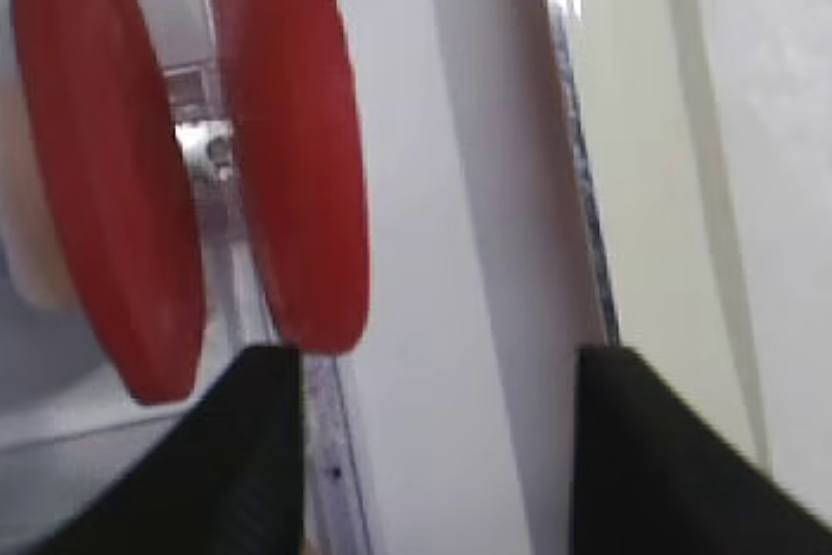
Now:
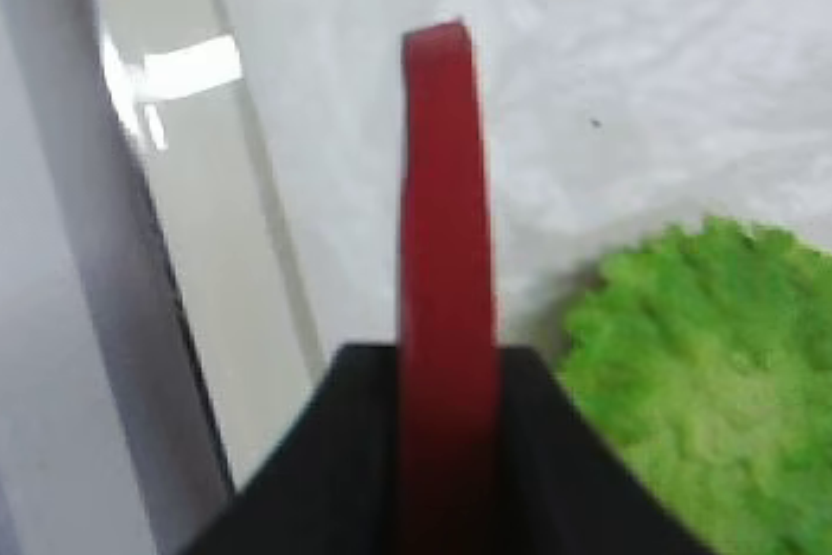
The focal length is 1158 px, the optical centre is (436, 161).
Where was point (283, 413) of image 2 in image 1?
[678, 326]
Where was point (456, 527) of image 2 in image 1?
moved
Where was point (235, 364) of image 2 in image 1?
[629, 257]
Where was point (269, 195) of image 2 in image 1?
[692, 53]
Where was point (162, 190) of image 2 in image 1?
[565, 32]
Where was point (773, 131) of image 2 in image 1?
out of view
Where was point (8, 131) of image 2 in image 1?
out of view
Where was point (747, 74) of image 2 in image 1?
out of view
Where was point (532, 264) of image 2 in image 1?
out of view
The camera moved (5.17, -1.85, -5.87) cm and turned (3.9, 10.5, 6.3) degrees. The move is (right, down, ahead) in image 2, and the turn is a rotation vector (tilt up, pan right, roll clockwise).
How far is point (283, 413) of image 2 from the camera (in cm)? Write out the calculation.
Match in image 1: (678, 326)
Lens distortion: small
With the camera's turn undone = (678, 326) rotated by (-3.9, -10.5, -6.3) degrees = (485, 387)
Disparity in x = 485 - 283 = 202 px
Pixels from centre = 485 - 436 = 49 px
Depth = (focal length * move right - pixels from centre * move ahead) / disparity = (1158 * 5.17 - 49 * (-5.87)) / 202 = (5986.86 - (-287.63)) / 202 = 6274.49 / 202 = 31.1 cm
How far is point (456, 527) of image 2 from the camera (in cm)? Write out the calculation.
Match in image 1: it moved, so can't triangulate
Estimated depth: about 10.2 cm
